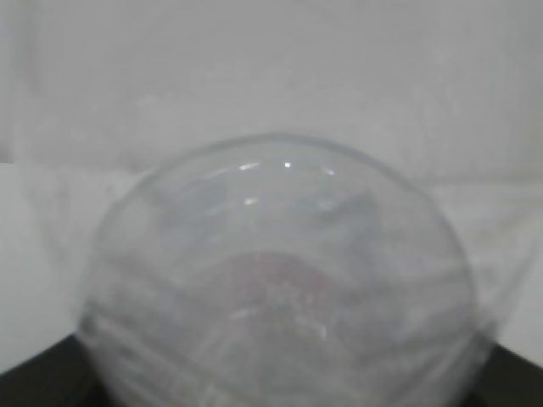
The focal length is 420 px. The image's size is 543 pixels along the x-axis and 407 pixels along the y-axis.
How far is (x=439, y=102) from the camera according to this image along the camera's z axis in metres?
0.269

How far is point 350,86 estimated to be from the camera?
0.268 meters

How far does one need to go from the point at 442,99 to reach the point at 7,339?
0.908 ft

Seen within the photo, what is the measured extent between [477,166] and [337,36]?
5.53 inches

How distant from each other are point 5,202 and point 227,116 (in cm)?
15.5

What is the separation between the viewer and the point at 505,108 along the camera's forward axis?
26.9 centimetres

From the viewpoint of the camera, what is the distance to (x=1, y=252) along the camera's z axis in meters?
0.241

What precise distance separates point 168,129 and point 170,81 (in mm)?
35

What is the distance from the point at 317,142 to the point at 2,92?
0.224 m

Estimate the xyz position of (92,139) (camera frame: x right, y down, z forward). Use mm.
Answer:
(-131, -35, 305)

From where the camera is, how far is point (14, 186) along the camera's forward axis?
0.286 m

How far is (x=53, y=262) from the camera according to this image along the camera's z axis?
235 millimetres

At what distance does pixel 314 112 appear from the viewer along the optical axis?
28.1 cm

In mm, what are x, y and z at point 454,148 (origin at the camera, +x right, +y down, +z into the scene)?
(126, -27, 291)

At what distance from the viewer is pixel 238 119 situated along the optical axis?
28.8cm

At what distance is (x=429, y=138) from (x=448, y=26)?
0.249 ft

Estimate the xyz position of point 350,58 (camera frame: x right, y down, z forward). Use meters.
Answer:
(0.048, -0.079, 0.257)

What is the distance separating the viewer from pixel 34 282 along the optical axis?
22.4 centimetres
